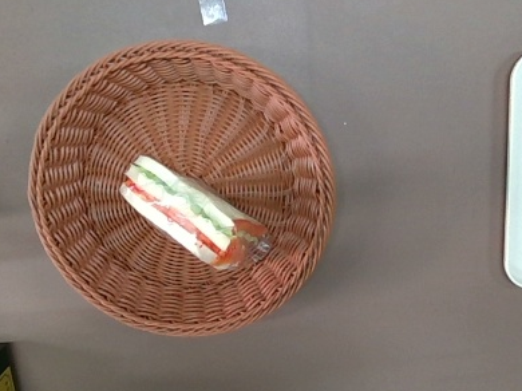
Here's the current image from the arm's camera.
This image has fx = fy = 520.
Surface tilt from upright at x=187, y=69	26°
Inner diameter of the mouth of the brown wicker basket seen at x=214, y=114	27.4 centimetres
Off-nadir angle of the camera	12°
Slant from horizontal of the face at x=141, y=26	0°
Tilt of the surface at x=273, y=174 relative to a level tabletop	1°
